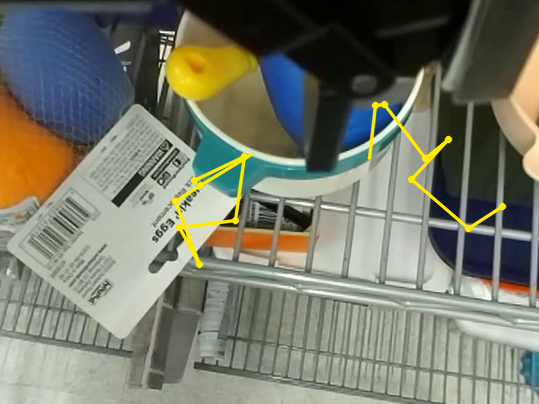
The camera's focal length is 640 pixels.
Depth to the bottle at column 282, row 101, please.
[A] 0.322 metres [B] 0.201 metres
A

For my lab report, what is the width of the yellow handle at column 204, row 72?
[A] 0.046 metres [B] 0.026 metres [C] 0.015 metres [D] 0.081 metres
B

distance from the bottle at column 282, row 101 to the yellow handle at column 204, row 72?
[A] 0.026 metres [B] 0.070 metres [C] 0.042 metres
C

